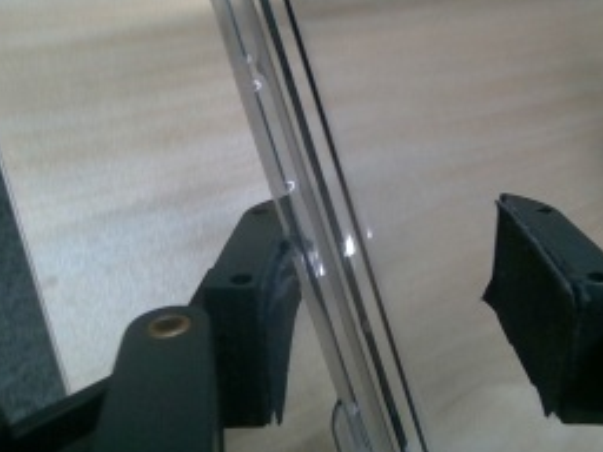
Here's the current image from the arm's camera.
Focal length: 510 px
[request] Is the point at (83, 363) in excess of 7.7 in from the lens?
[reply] No.
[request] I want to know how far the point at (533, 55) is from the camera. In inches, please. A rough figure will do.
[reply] About 7 in.
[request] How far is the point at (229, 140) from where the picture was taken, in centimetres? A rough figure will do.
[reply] About 12 cm.
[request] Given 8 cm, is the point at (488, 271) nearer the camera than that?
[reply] No.
